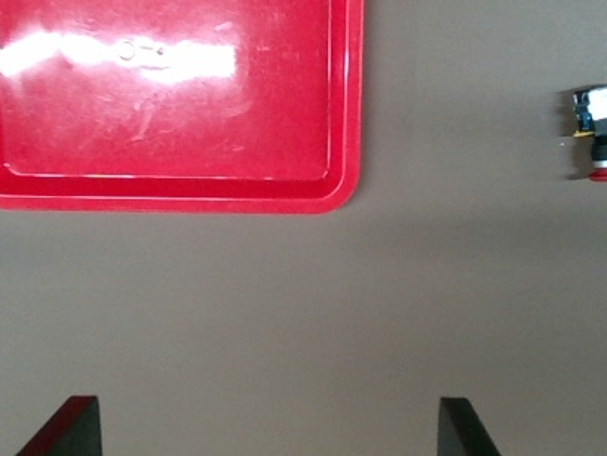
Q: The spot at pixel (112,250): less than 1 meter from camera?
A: yes
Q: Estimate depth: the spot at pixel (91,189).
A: 0.496 meters
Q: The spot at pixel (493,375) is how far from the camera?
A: 0.544 meters
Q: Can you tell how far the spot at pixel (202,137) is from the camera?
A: 0.496 meters
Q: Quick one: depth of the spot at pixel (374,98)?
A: 0.486 meters
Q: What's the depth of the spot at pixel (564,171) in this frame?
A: 0.498 meters
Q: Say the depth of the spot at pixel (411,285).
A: 0.525 meters
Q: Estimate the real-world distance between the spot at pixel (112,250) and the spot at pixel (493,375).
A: 0.373 meters
